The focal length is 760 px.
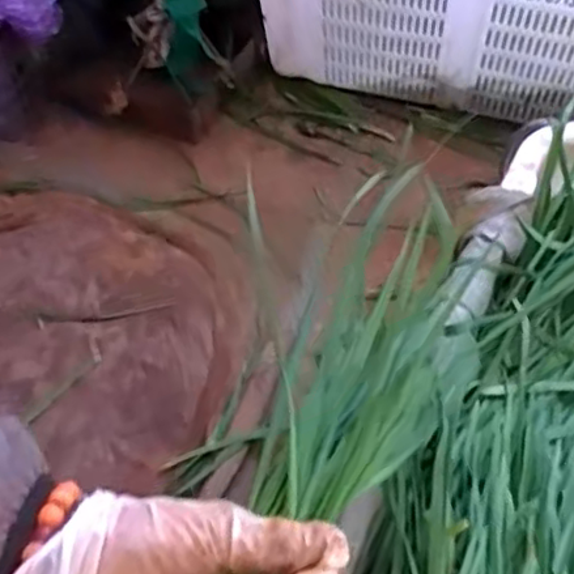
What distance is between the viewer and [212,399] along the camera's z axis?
93.2 centimetres

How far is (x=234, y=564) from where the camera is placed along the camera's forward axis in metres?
0.321

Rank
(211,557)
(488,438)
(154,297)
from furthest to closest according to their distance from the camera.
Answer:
(154,297), (488,438), (211,557)

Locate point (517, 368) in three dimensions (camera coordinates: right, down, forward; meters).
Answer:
(0.185, 0.064, 0.616)

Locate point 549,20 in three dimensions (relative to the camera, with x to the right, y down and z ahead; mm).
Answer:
(335, -339, 919)

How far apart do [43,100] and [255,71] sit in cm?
32.0

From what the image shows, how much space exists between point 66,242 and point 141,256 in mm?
108

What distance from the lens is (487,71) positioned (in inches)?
40.68

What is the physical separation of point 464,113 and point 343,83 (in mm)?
193

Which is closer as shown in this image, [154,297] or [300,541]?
[300,541]

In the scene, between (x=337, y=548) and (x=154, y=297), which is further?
(x=154, y=297)

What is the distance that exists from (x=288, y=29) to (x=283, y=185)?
0.230m

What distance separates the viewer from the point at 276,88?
1.182m

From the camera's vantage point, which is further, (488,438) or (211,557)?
(488,438)

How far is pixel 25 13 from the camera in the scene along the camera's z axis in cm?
94.5

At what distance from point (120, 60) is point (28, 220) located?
0.959ft

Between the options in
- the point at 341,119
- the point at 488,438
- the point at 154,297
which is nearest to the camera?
the point at 488,438

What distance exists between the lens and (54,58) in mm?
1114

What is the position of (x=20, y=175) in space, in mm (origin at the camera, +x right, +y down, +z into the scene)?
(-368, -157, 1075)

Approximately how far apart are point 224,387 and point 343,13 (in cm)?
52.4

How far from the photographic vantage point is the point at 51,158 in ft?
3.553

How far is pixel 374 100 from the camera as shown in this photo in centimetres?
117.0

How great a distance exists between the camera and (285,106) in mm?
1168
